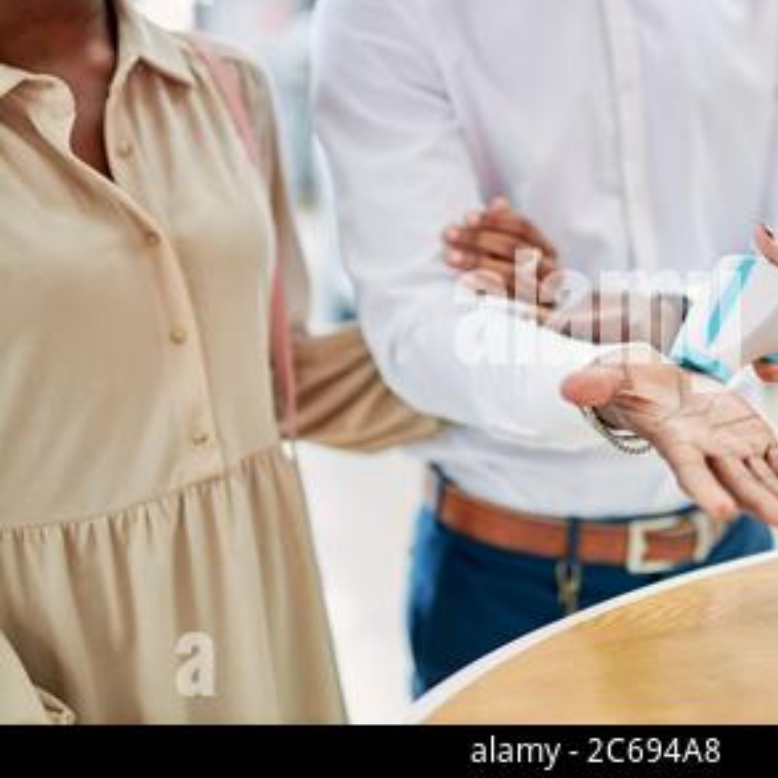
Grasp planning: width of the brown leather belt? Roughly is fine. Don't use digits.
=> Four centimetres
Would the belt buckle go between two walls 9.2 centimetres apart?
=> Yes
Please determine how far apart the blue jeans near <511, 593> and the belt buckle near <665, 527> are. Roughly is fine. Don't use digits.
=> Fifteen centimetres
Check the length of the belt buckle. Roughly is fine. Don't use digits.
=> Eight centimetres
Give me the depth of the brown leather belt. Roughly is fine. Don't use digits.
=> One hundred eighty-one centimetres
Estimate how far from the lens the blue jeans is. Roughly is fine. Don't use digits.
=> One hundred eighty-three centimetres
